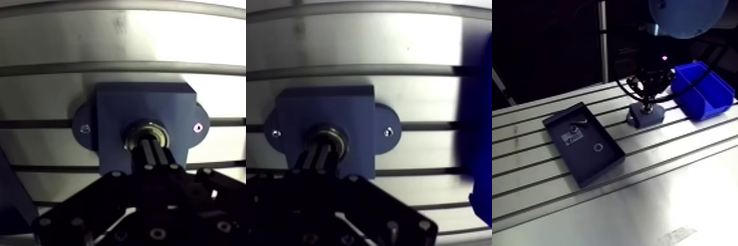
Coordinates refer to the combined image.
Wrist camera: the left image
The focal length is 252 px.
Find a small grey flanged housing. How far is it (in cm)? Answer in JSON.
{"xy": [117, 111], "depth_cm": 18.5}
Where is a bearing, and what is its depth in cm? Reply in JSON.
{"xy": [138, 131], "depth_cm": 18.4}
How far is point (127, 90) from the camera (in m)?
0.182
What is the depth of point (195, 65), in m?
0.198
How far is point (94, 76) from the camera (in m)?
0.199
